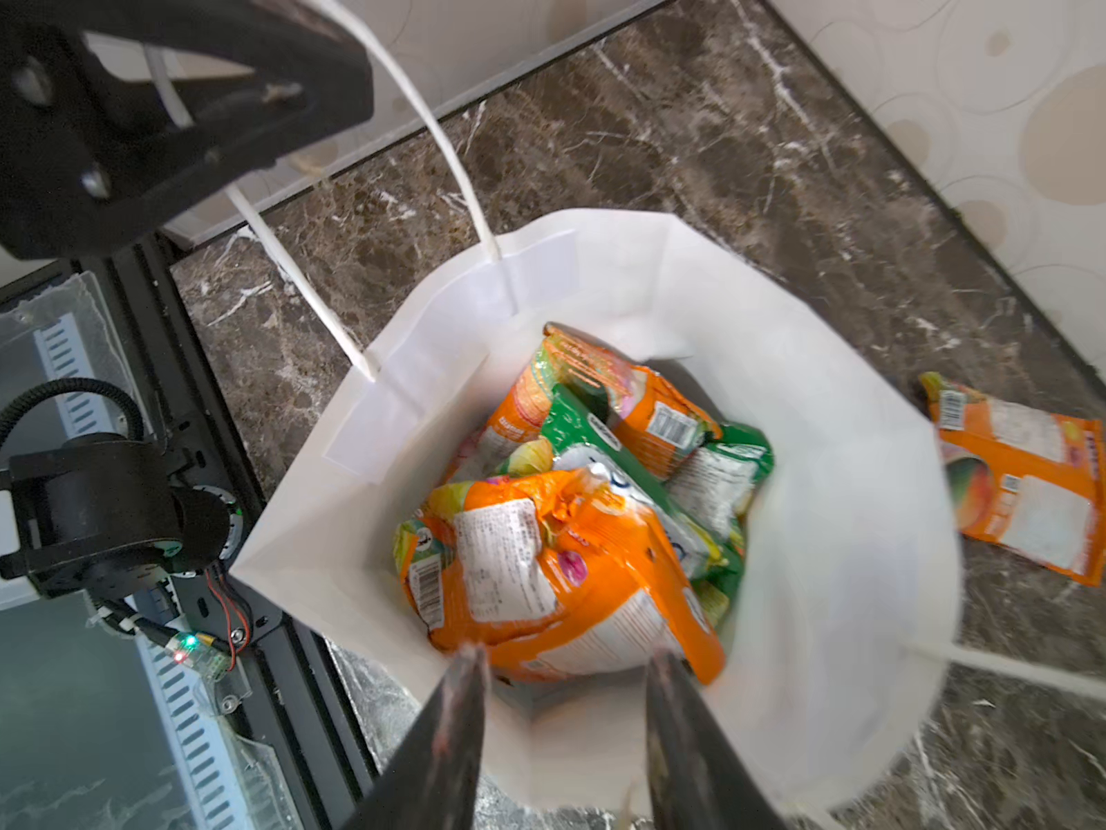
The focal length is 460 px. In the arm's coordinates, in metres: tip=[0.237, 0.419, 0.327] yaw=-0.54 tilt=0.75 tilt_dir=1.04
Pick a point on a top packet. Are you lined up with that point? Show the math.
Top packet: pixel (533, 568)
Going straight down, the gripper lands at: (561, 611)
Offset right in the picture: about -0.011 m
Offset up in the picture: about 0.017 m
Picture right, in the arm's axes = (cos(yaw), sin(yaw)) = (cos(-0.54), sin(-0.54)) = (0.858, -0.514)
Picture up, in the arm's axes = (-sin(yaw), cos(yaw)) = (0.514, 0.858)
Move = offset right * picture right + offset up * picture up = -0.011 * (0.858, -0.514) + 0.017 * (0.514, 0.858) = (-0.001, 0.020) m
New position = tip + move = (0.237, 0.419) + (-0.001, 0.020) = (0.236, 0.439) m
Distance to move = sqrt((-0.001)^2 + 0.020^2) = 0.02002 m
Lined up (within 0.02 m)? 0.02002 >= 0.02, so no
